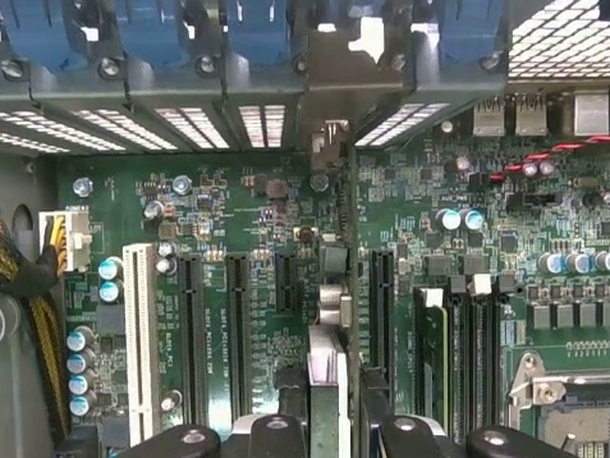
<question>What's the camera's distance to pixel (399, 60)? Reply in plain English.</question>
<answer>It's about 10.8 centimeters away.</answer>
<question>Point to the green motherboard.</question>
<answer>(606, 298)</answer>
